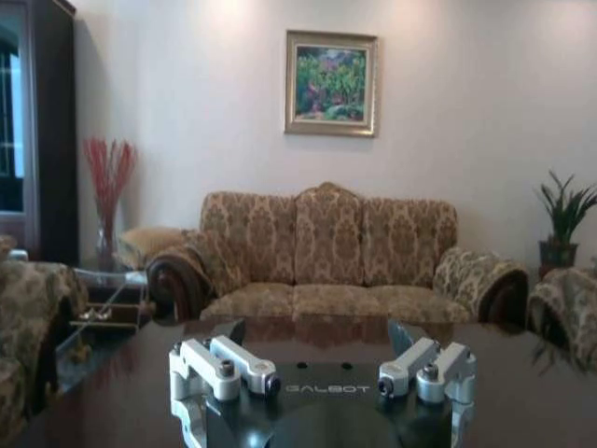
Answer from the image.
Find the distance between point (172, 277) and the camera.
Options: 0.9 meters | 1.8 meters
1.8 meters

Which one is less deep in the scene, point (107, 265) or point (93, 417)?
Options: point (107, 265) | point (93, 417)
point (93, 417)

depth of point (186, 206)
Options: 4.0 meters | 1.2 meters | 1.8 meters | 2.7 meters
2.7 meters

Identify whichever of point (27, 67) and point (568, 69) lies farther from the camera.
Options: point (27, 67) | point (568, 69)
point (568, 69)

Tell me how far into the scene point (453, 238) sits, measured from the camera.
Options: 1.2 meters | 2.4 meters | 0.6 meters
2.4 meters

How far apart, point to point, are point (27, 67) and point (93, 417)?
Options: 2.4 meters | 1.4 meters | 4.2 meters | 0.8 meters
2.4 meters

